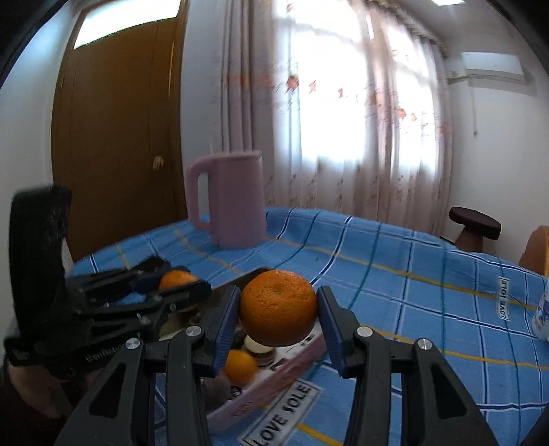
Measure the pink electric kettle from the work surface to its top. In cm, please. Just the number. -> 19.9
